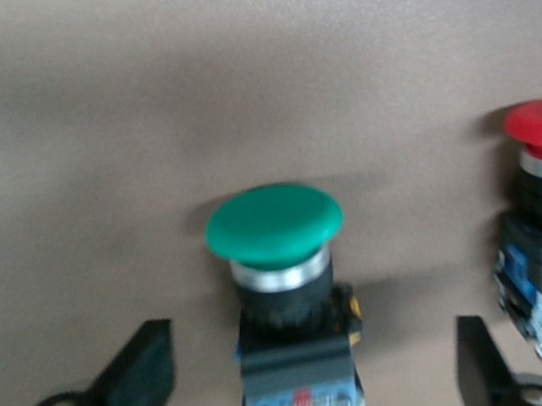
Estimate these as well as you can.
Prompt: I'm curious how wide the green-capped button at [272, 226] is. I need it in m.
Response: 0.037 m

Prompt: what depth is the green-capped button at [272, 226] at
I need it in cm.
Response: 13.8 cm

